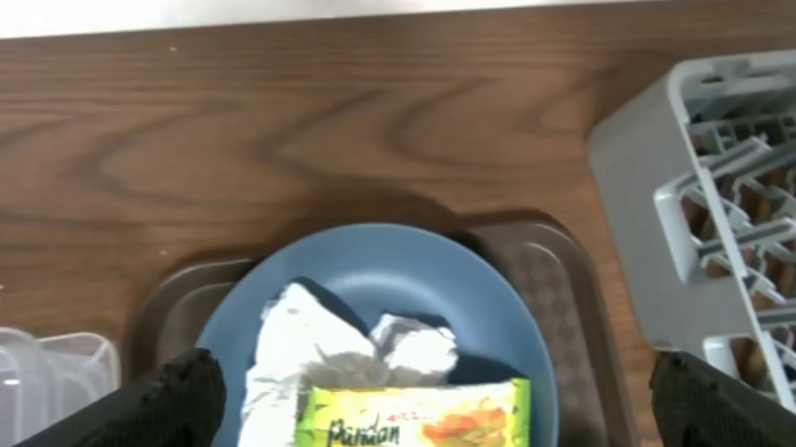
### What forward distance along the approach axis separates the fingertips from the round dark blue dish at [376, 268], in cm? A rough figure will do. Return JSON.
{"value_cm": 20}

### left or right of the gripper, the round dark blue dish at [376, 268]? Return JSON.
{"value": "left"}

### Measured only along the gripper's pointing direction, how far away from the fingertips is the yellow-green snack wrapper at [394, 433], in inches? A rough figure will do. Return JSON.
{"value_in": 5}

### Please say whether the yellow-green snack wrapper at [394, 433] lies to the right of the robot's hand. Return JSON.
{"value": false}

